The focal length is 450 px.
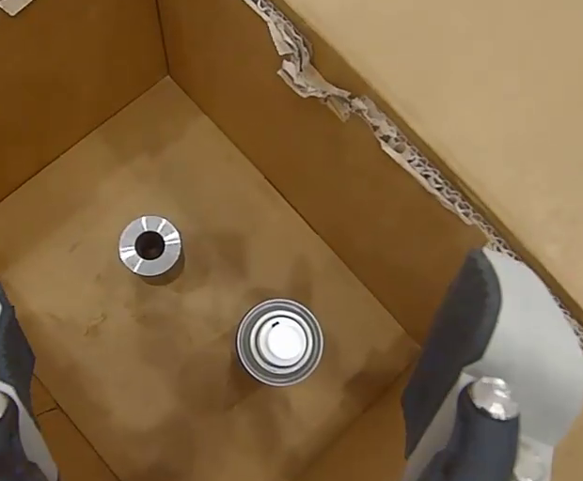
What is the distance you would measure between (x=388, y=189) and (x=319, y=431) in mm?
179

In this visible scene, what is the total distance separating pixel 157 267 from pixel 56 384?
0.110 meters

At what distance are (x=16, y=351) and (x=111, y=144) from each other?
262 mm

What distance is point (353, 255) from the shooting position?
312 millimetres

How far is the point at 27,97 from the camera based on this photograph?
25.5 cm

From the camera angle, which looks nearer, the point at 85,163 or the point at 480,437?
the point at 480,437

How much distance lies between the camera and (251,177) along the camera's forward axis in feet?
1.120

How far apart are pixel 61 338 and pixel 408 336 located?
24.2cm

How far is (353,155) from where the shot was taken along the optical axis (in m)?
0.229

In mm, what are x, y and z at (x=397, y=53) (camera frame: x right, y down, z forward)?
(45, -78, 197)

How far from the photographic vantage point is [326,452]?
0.302 metres

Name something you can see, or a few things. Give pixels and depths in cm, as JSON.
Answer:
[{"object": "spray can", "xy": [277, 345], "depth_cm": 22.0}, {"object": "small metal cylinder", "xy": [149, 247], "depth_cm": 28.7}, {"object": "open cardboard box", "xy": [461, 49], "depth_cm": 19.8}]

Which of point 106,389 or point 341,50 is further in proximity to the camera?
point 106,389

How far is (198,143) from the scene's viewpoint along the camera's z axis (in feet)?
1.120

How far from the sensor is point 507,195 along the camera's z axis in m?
0.193

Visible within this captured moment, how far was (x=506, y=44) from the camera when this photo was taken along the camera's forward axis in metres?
0.200

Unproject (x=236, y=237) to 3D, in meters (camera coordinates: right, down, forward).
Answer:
(-0.042, 0.004, 0.329)

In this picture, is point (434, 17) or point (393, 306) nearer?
point (434, 17)
